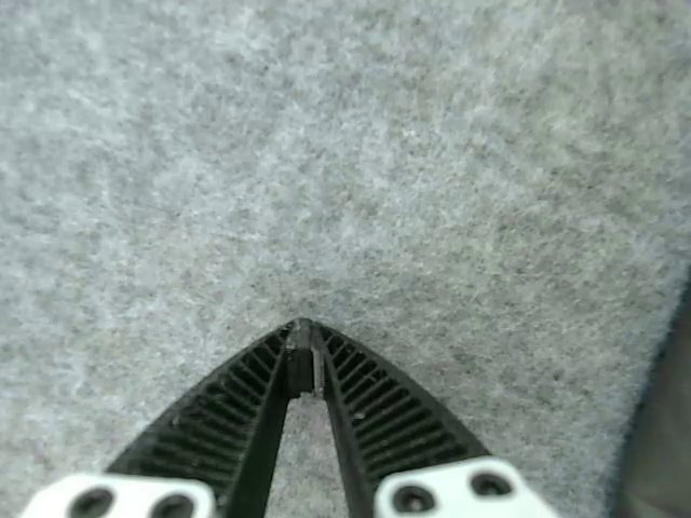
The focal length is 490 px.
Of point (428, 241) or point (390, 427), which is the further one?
point (428, 241)

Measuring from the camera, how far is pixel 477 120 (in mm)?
110

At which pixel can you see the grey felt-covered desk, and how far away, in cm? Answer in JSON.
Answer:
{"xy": [325, 162], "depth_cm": 11.2}

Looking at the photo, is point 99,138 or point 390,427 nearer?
point 390,427

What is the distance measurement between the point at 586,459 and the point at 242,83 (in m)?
0.128

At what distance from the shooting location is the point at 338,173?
0.368 ft

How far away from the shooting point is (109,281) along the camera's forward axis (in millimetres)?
117

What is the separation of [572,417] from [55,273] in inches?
5.24

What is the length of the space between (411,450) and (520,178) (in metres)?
0.066

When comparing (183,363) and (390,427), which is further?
(183,363)

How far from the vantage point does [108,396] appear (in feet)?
0.406

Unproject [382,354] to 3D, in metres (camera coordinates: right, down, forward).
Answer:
(0.012, 0.025, 0.122)

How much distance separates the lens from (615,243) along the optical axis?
4.62 inches

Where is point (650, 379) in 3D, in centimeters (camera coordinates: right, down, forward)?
(8.0, 3.2, 12.5)

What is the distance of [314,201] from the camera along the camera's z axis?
0.113 m

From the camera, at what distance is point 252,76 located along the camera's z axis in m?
0.108

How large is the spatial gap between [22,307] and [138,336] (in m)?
0.028

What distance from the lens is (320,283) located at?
0.118 m
